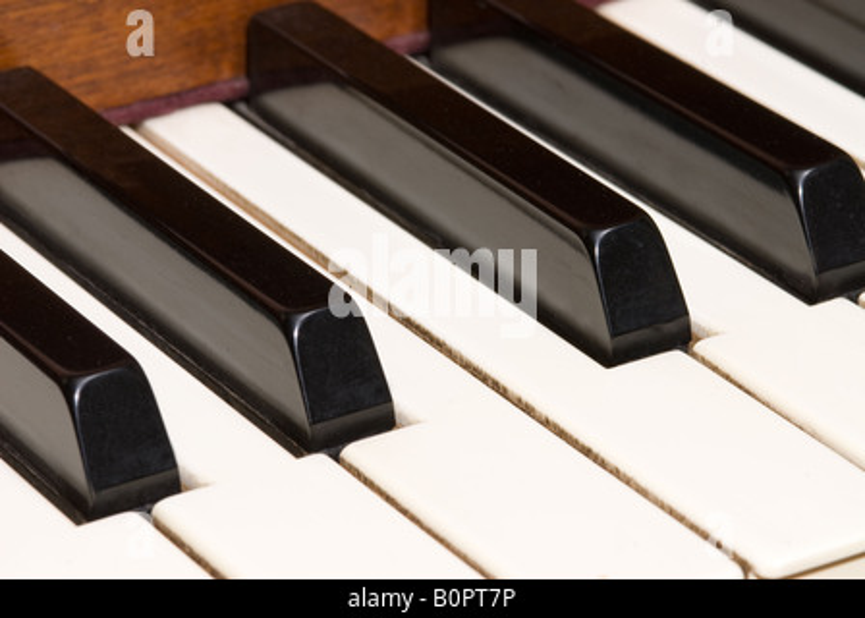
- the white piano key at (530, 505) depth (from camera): 32.8 cm
